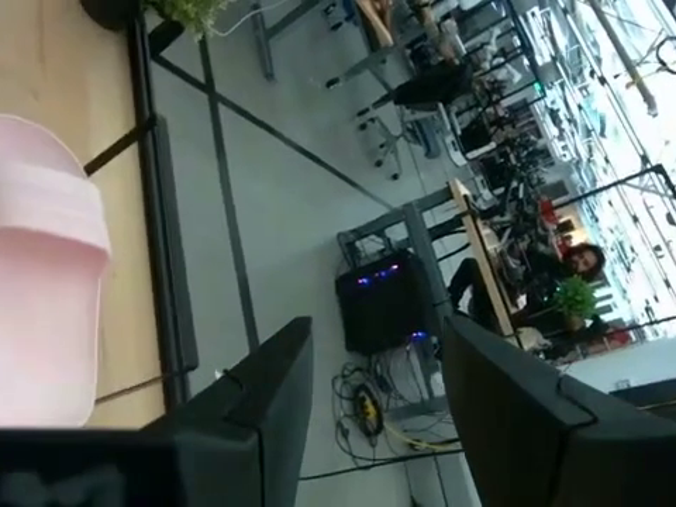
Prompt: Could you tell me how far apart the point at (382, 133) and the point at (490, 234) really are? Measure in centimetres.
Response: Around 220.0 centimetres, point to point.

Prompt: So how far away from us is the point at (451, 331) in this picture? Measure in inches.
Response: Roughly 3.8 inches.

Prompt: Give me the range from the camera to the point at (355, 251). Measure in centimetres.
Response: 315.3 centimetres or so.

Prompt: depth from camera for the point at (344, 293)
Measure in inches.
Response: Depth: 110.7 inches.

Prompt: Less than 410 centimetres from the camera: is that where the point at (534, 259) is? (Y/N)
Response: Y

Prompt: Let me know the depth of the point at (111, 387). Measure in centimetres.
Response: Close to 42.8 centimetres.

